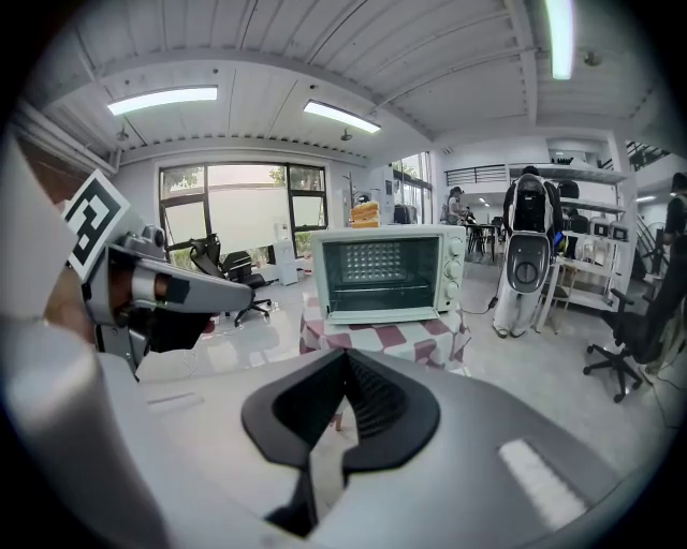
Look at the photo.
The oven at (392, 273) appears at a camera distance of 0.675 m.
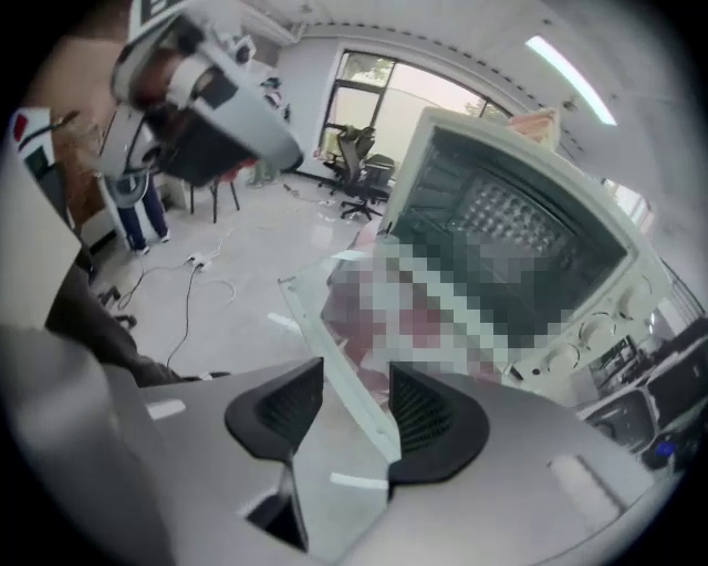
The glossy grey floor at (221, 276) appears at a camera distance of 0.968 m.
